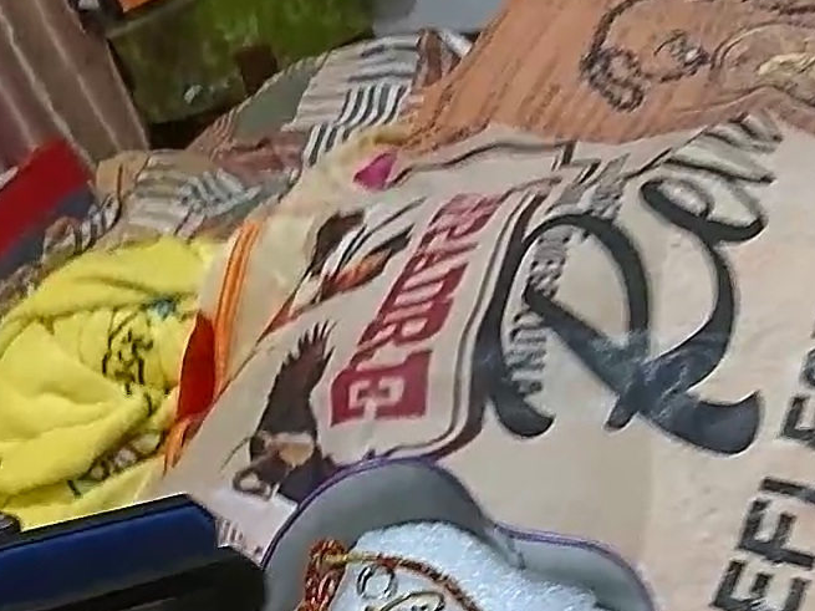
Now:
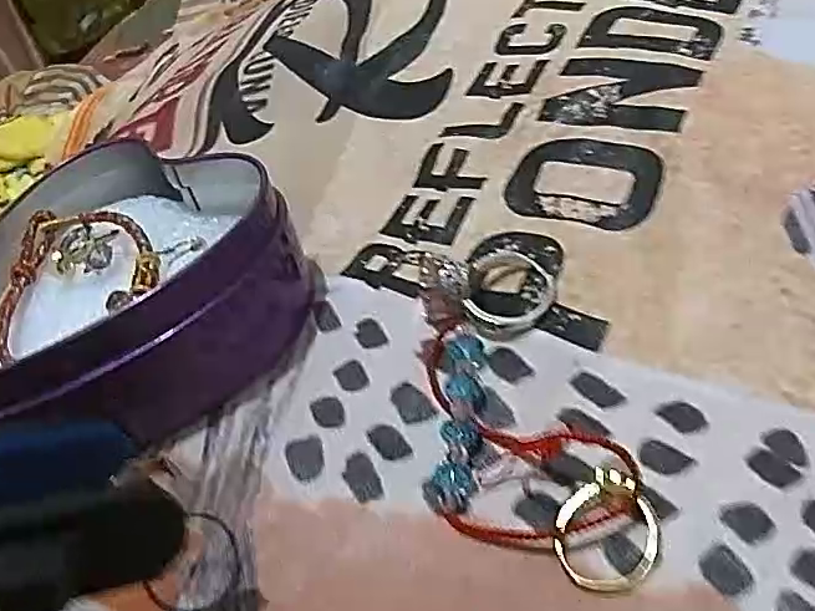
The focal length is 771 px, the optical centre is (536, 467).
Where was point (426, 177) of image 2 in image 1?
[750, 540]
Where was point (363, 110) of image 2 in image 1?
[662, 426]
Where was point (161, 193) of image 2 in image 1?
[463, 526]
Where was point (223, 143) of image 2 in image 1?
[493, 429]
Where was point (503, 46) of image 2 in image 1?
[811, 375]
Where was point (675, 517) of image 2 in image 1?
out of view
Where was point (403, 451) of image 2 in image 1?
out of view
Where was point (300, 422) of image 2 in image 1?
out of view
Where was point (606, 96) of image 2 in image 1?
out of view
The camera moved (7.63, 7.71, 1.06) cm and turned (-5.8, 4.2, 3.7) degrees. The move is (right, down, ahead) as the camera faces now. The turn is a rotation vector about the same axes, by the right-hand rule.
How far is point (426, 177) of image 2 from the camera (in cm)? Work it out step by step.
Same point in image 1: (750, 540)
Lens distortion: too large to triangulate
Depth by eye: about 20.4 cm
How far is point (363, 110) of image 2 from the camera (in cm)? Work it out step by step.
Same point in image 1: (662, 426)
Lens distortion: too large to triangulate
Depth by eye: about 22.7 cm
